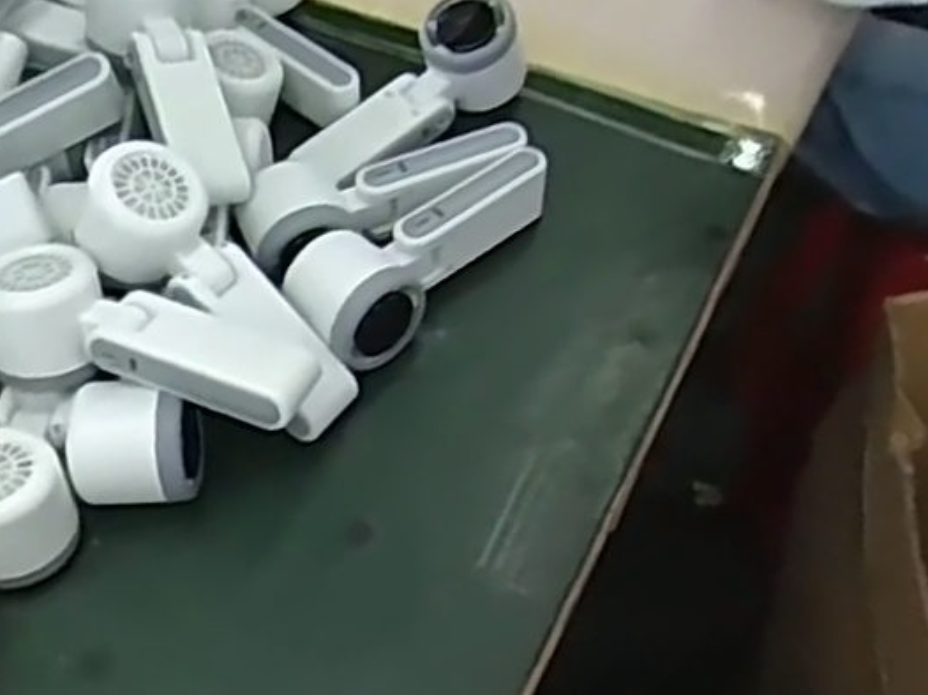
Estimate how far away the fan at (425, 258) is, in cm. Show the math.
Edges: (323, 337), (540, 149)
Real size ~ 15.6 cm
Size in the image = sqrt((540 - 323)**2 + (337 - 149)**2) = 287 px
Focal length ~ 1170 px
Depth = focal length * real size / size in the image = 1170 * 15.6 / 287 = 63.6 cm
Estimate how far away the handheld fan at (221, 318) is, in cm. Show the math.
Edges: (94, 161), (310, 442)
Real size ~ 17.3 cm
Size in the image = sqrt((310 - 94)**2 + (442 - 161)**2) = 354 px
Depth = focal length * real size / size in the image = 1170 * 17.3 / 354 = 57.2 cm
